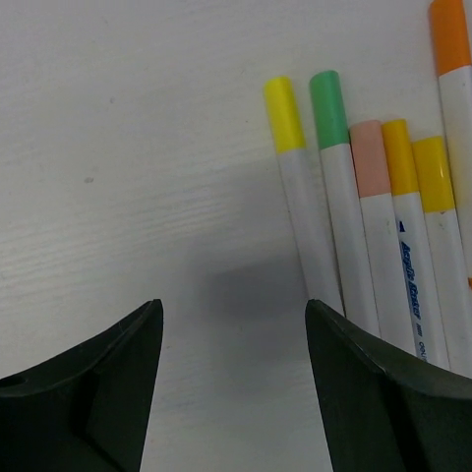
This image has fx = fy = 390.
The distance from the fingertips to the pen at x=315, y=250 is 4.4 cm.
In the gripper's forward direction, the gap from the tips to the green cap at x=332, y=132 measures 5.5 cm.
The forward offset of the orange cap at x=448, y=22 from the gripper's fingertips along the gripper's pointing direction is 8.4 cm.
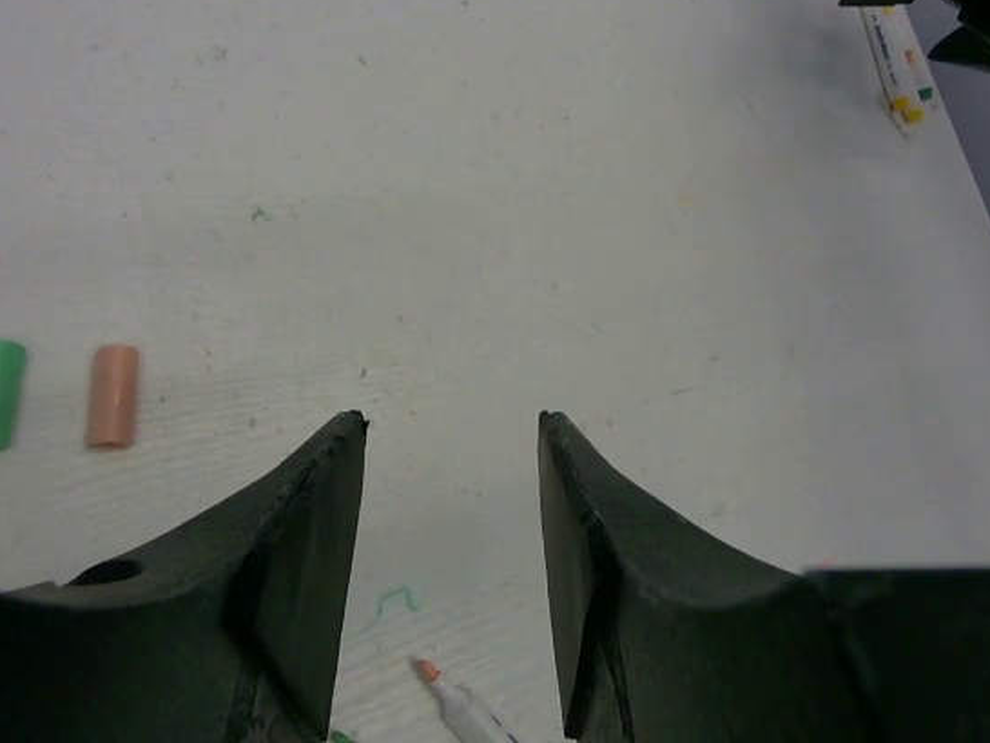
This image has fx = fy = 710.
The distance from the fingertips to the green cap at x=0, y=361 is 14.5 cm.
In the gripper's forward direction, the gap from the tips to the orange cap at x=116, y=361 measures 5.4 cm.
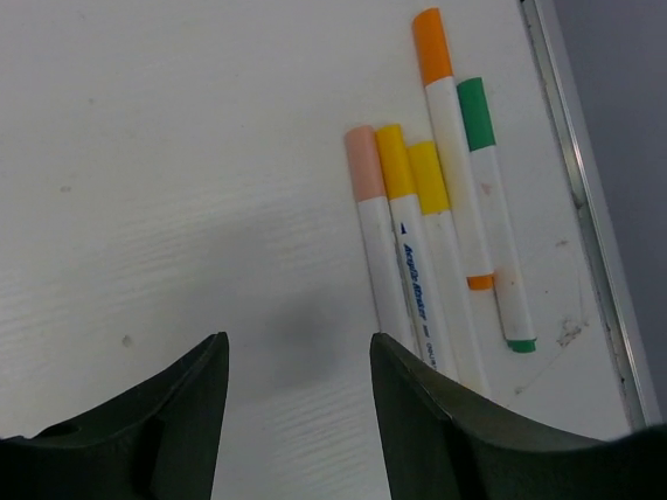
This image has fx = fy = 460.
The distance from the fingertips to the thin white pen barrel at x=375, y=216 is 6.7 cm.
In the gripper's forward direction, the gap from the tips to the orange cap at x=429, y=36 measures 11.5 cm.
